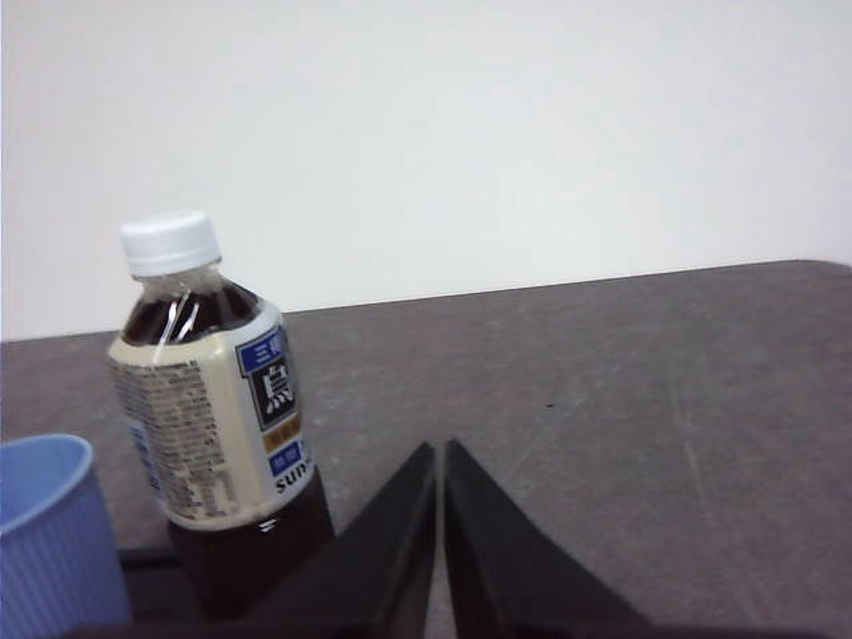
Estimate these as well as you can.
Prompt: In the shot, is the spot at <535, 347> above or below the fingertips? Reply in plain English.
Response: In the shot, the spot at <535, 347> is above the fingertips.

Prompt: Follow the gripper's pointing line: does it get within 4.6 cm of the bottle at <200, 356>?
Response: no

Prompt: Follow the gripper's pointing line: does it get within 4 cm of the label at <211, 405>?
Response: no

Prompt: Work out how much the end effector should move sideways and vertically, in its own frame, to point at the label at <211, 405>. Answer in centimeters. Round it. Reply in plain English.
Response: The alignment correction needed for the label at <211, 405> in the gripper frame is 8 cm left and 3 cm down.

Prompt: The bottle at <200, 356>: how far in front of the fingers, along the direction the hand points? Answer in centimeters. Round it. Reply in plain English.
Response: Along the tool axis, the bottle at <200, 356> sits beyond the tool tip by 8 cm.

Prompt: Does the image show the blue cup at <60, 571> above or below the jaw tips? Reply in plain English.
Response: The blue cup at <60, 571> appears below the jaw tips in the image.

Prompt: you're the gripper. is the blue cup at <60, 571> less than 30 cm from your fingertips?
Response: yes

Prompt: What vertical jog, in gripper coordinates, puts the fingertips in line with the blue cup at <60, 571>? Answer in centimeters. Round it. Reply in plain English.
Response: The up/down move of the end effector in its own frame that lines it up with the blue cup at <60, 571> is 10 cm down.

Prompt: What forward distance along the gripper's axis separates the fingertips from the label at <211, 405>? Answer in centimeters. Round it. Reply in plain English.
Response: Along the gripper's pointing direction, the label at <211, 405> lies ahead of the fingertips by 8 cm.

